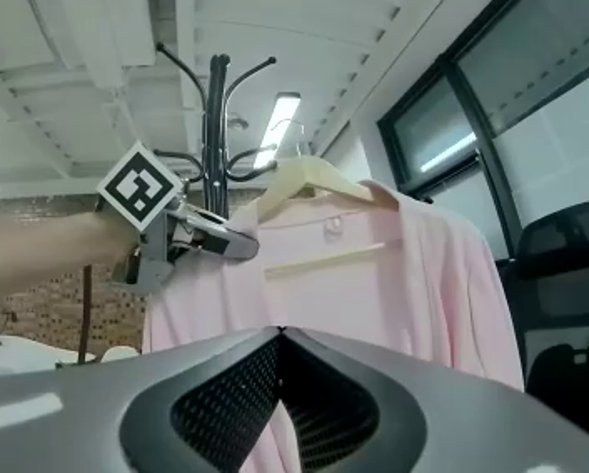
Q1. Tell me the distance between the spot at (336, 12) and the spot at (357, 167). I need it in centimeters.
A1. Straight line: 145.7 cm.

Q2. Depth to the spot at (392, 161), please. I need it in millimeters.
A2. Maybe 2396 mm.

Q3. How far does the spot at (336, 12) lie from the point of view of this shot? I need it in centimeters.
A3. The depth is 143.1 cm.

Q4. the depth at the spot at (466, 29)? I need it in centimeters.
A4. 130.9 cm or so.

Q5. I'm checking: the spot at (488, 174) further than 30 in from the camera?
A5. yes

